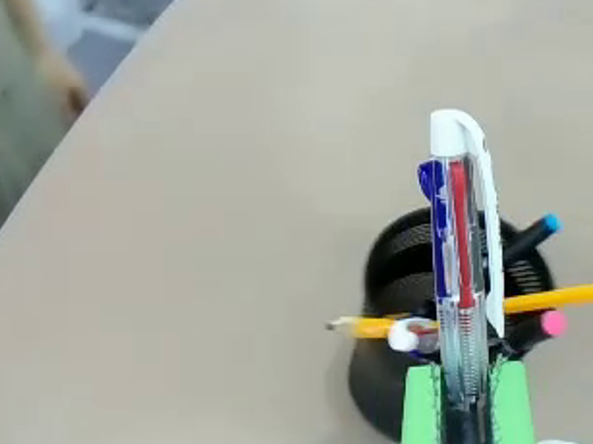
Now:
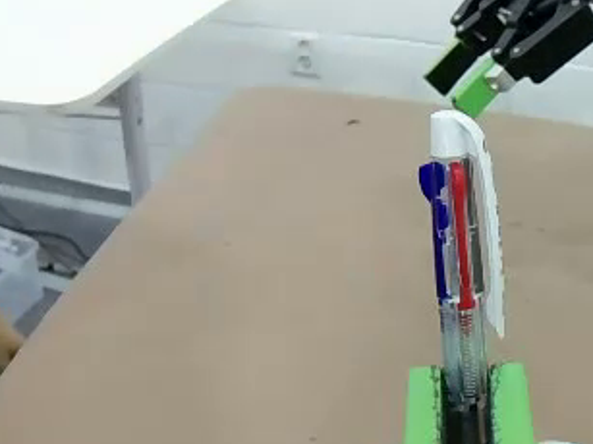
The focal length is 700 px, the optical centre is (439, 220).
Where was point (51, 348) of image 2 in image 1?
[131, 87]
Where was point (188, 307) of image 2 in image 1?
[261, 56]
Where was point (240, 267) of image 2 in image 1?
[311, 22]
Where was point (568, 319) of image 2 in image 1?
out of view
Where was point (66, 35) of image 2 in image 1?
out of view
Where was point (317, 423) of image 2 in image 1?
[374, 170]
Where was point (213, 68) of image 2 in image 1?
out of view
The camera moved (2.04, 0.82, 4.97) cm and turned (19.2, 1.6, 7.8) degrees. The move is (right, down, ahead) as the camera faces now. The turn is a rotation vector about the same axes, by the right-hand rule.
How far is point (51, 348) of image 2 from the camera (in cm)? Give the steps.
Match in image 1: (131, 87)
Lens distortion: too large to triangulate
Estimated depth ≈ 39.7 cm
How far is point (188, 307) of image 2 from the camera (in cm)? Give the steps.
Match in image 1: (261, 56)
Lens distortion: too large to triangulate
Estimated depth ≈ 44.6 cm
